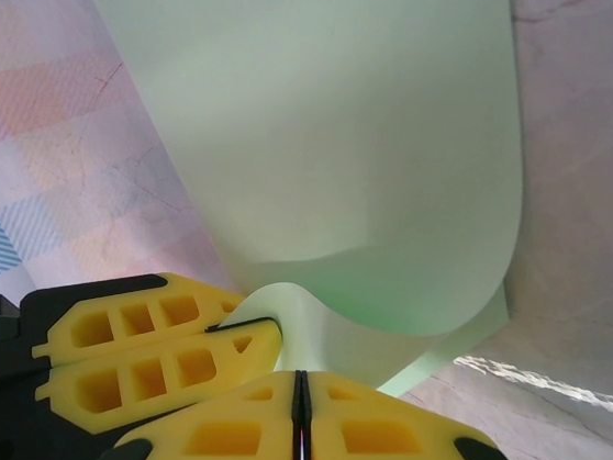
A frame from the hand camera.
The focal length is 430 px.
**Question:** Point (514, 360) nearer to the lens than point (103, 62)?
**Answer:** yes

**Question:** Point (141, 272) nearer to the lens than point (497, 148)?
**Answer:** no

**Question:** How far away does point (400, 62) sit from the point where this was shot, in centimetres? Round it.
**Answer:** about 7 centimetres

**Question:** Does point (350, 21) lie beyond 10 centimetres of the camera?
**Answer:** no

